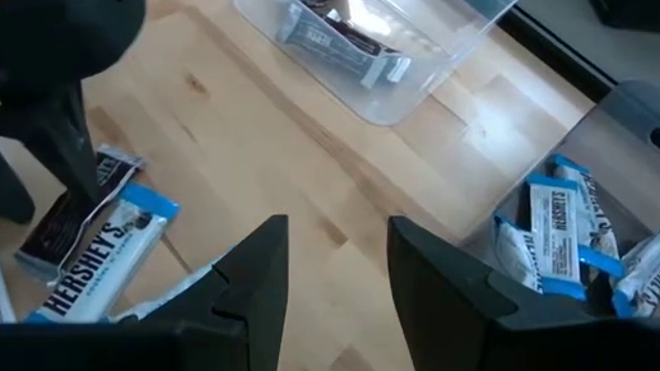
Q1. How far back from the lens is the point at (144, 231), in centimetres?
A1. It's roughly 22.8 cm from the lens.

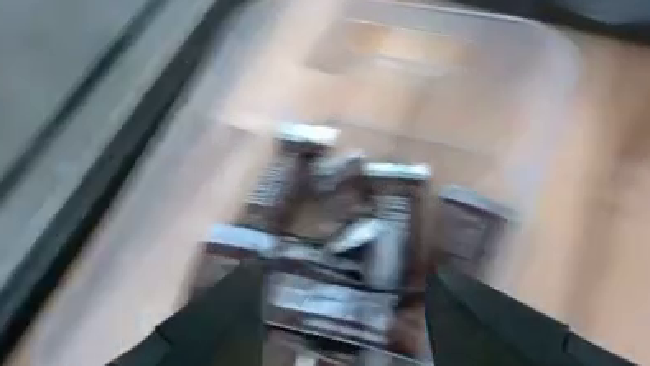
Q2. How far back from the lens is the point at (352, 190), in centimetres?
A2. It's roughly 25.4 cm from the lens.

